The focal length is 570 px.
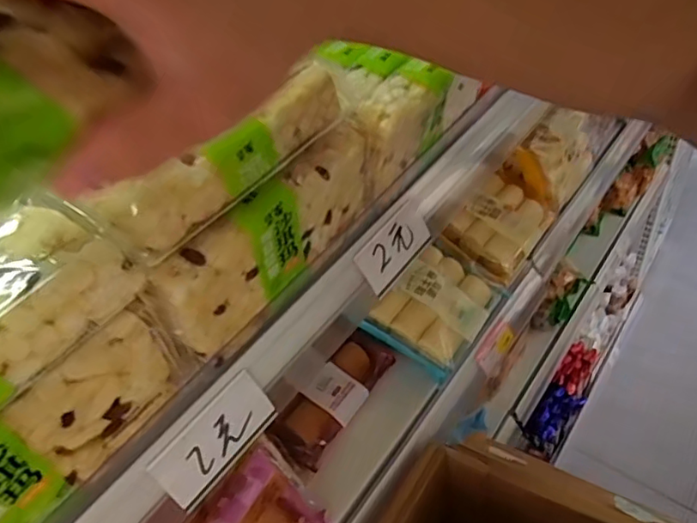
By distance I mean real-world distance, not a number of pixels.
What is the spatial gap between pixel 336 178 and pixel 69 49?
16.6 cm

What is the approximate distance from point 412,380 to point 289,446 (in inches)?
5.96

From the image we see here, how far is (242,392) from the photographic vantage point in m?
0.332

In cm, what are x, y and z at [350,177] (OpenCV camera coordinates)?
(0.2, -5.2, 35.2)

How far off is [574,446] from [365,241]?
1.414m

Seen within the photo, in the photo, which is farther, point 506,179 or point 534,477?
point 506,179

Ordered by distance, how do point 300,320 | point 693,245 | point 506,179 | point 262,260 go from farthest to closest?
point 693,245 → point 506,179 → point 300,320 → point 262,260

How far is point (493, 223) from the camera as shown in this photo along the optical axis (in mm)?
719

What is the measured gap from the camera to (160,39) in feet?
0.600

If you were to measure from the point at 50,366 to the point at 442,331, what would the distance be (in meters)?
0.454

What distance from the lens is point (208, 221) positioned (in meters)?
0.288

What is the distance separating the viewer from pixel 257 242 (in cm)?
29.8

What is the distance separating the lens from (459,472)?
1.905ft

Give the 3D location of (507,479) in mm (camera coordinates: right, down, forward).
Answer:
(155, 211, 546)

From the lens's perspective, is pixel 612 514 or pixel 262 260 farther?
pixel 612 514

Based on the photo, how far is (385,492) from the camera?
57.2 cm

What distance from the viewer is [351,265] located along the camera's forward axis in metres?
0.383

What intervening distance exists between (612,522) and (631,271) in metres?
1.312

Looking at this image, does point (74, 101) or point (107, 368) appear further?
point (107, 368)

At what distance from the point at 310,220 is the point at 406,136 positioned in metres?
0.100

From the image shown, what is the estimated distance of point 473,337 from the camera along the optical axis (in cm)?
63.7

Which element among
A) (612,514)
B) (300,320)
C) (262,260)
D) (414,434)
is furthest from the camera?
(414,434)

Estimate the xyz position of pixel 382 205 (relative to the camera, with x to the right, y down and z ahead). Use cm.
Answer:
(2.4, -3.9, 40.0)
